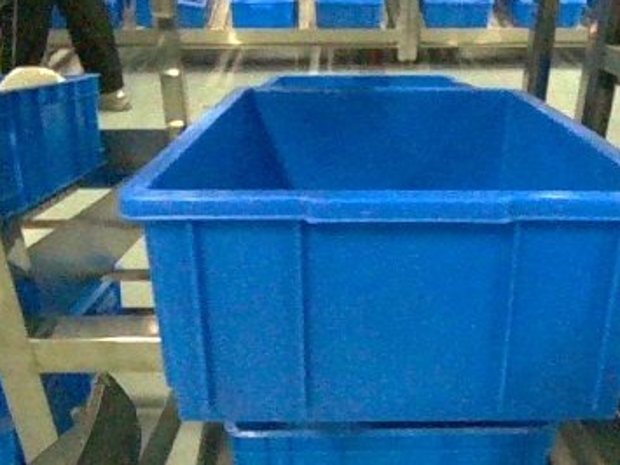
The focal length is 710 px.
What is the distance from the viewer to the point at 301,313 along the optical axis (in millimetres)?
469

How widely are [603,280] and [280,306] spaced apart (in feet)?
0.707

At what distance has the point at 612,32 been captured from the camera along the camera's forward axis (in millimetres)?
1188

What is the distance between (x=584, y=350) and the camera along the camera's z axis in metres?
0.476

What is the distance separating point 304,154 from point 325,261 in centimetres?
47.8

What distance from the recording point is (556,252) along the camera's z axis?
0.449 metres

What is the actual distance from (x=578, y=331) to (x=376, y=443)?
0.487m

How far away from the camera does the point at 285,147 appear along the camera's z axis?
92.1 cm

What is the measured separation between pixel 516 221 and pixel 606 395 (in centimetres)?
15.9

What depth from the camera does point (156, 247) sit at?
0.468 m

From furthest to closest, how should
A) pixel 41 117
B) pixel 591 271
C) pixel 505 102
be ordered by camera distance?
pixel 41 117
pixel 505 102
pixel 591 271

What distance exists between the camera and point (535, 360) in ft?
1.578

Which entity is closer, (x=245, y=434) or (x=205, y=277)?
(x=205, y=277)

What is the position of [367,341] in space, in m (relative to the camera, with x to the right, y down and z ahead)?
(0.040, 0.075, 0.483)

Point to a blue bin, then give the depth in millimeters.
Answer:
(404, 263), 457 millimeters

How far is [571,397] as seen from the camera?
48.9 cm

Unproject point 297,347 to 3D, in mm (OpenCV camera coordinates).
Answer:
(-8, 78, 485)

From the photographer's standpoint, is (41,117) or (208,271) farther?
(41,117)
